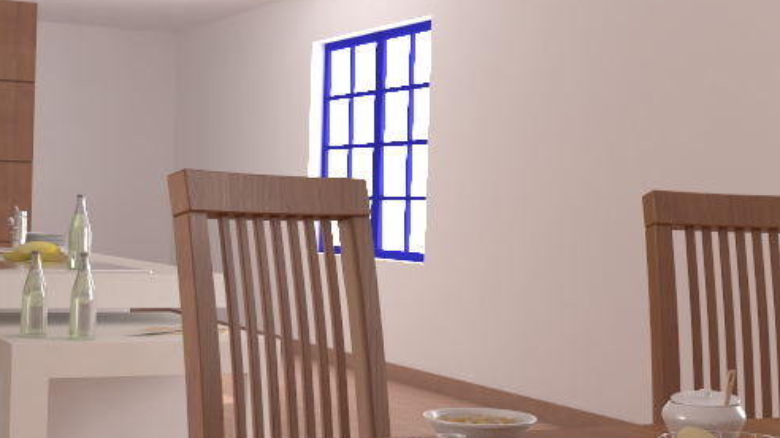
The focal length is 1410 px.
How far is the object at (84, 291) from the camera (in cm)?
377.1
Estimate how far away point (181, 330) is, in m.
4.069
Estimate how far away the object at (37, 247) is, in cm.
492.2
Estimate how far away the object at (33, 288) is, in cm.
380.9
